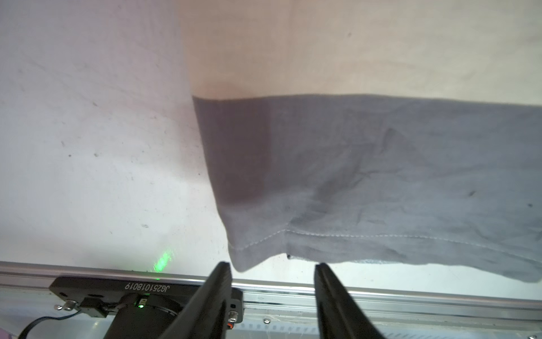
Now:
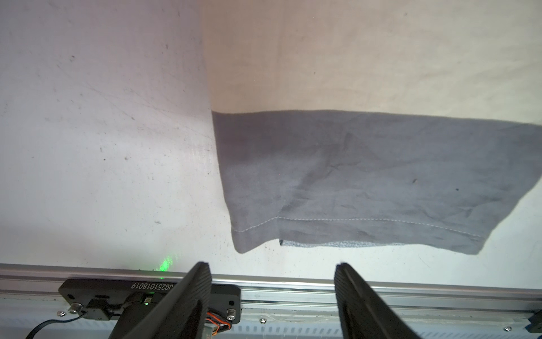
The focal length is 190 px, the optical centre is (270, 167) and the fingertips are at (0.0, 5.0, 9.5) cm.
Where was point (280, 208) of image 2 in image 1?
[288, 220]
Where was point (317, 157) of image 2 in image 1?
[342, 161]
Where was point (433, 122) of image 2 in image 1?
[522, 114]
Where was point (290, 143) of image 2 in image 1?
[305, 142]
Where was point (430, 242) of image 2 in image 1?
[477, 264]
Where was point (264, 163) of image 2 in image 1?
[269, 168]
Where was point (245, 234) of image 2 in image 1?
[245, 252]
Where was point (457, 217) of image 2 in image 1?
[522, 240]
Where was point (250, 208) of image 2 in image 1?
[250, 222]
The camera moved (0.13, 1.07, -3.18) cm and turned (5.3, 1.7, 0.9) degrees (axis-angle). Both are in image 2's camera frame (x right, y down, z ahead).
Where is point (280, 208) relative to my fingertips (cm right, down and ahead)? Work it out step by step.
Same point in image 1: (288, 220)
Lens distortion: small
Corrected for the turn = (288, 220) rotated by (-5.3, -1.7, -0.9) degrees = (284, 239)
Shift in y = 239 - 208 = 31 px
Pixels from centre = 239 - 167 = 72 px
Depth = (focal length · move down - pixels from centre · move ahead) / shift = (190 · 1.07 - 72 · (-3.18)) / 31 = (203.3 - (-228.96)) / 31 = 432.26 / 31 = 13.9 cm
Right of the camera ≈ 0.7 cm
Down from the camera ≈ 2.8 cm
From the fingertips = (right, down, depth) - fingertips = (0.7, 2.8, 13.9) - (0.0, 5.0, 9.5) = (0.7, -2.2, 4.4) cm
If I closed now, would that point be between the fingertips? no
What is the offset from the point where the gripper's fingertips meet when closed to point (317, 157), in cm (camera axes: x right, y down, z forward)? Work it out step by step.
Same point in image 1: (342, 161)
Lens distortion: small
Corrected for the turn = (342, 161) rotated by (-5.3, -1.7, -0.9) degrees = (336, 177)
Shift in y = 177 - 157 = 20 px
Pixels from centre = 177 - 167 = 10 px
Depth = (focal length · move down - pixels from centre · move ahead) / shift = (190 · 1.07 - 10 · (-3.18)) / 20 = (203.3 - (-31.8)) / 20 = 235.1 / 20 = 11.8 cm
Right of the camera = (x - centre x) · depth / focal length = (317 - 270) · 11.8 / 190 = 2.9 cm
Down from the camera = (y - centre y) · depth / focal length = (157 - 167) · 11.8 / 190 = -0.6 cm
From the fingertips = (right, down, depth) - fingertips = (2.9, -0.6, 11.8) - (0.0, 5.0, 9.5) = (2.9, -5.6, 2.3) cm
If I closed now, would that point be between the fingertips? no
